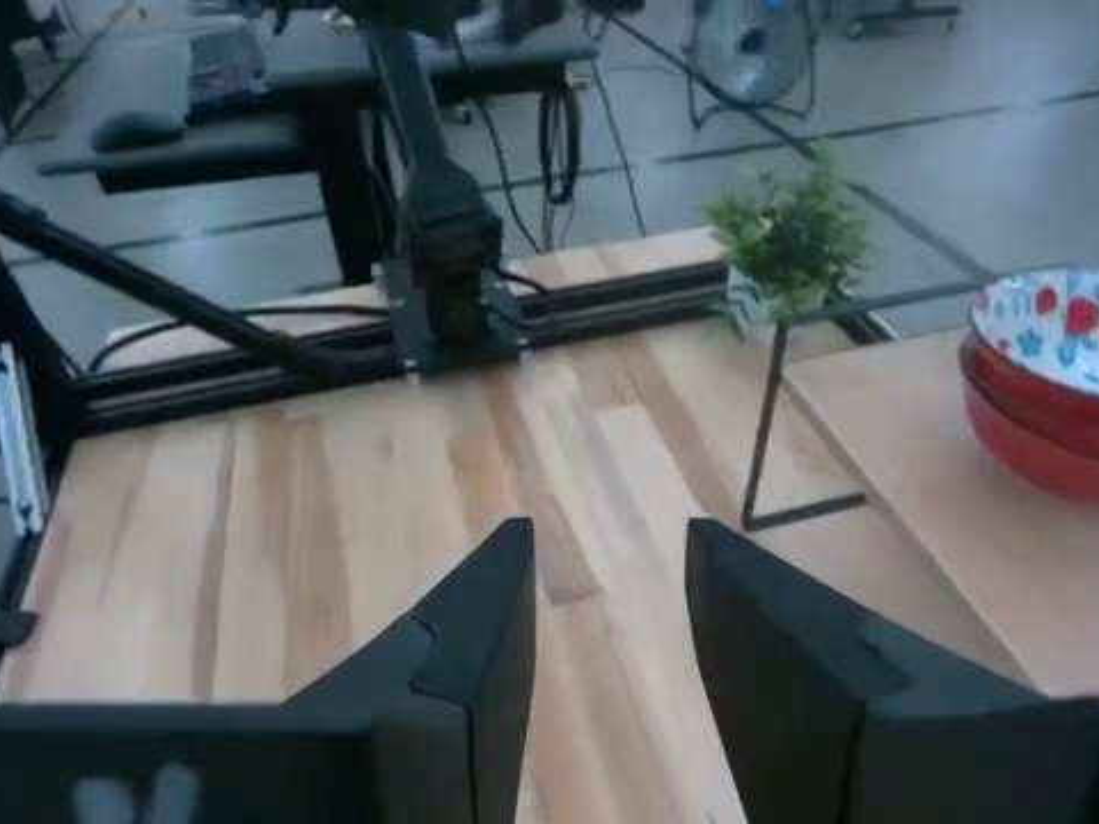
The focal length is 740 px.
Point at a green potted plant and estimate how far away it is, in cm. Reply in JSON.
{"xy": [788, 220], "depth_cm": 63.8}
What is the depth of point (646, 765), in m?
0.42
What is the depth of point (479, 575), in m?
0.08
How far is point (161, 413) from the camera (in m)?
0.67
